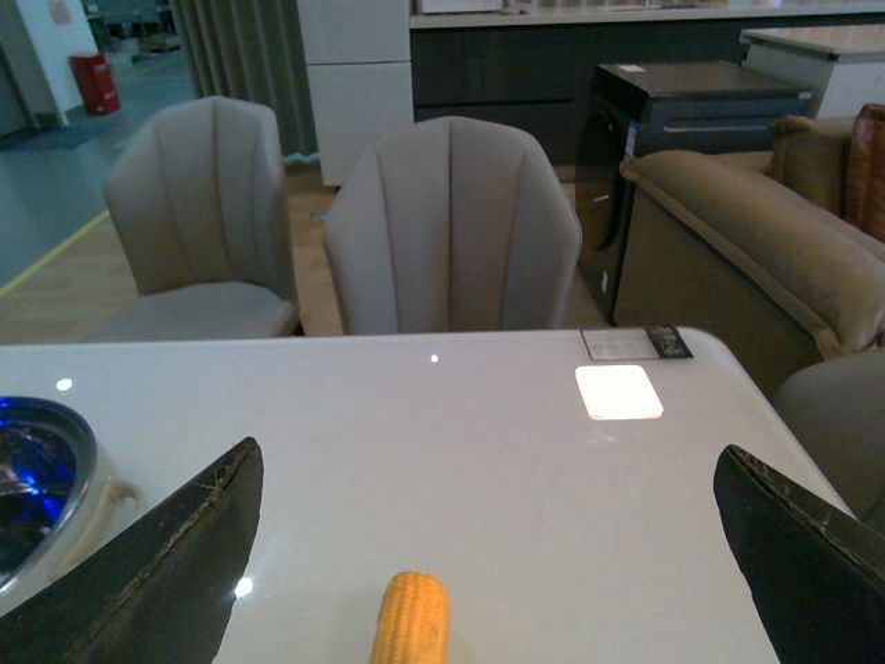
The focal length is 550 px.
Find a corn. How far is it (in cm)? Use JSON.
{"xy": [412, 617], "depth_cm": 36.8}
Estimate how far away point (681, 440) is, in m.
0.608
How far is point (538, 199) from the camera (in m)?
0.990
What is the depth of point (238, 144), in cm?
125.0
